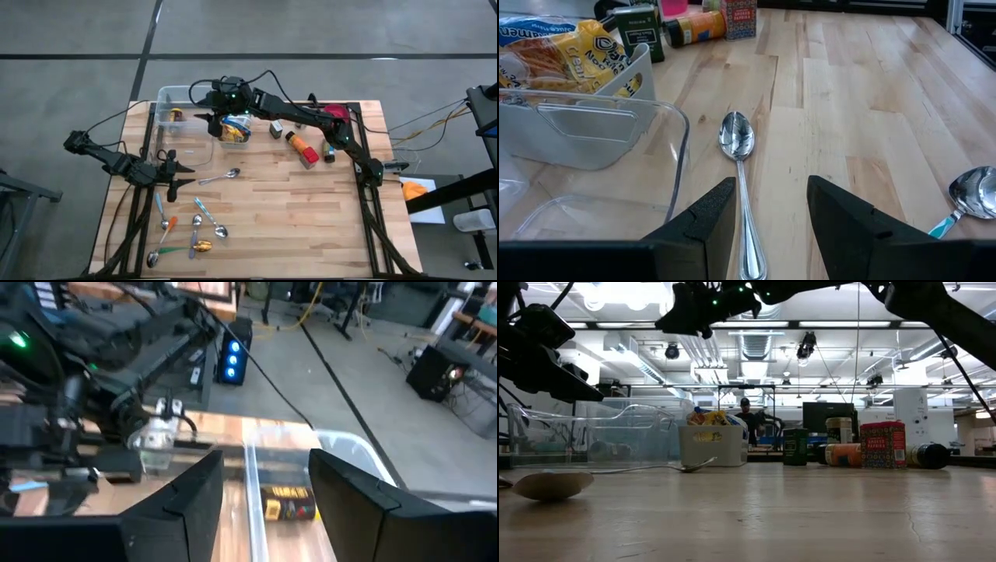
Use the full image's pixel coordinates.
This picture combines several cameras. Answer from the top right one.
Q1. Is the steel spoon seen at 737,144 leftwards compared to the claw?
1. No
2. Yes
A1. 2

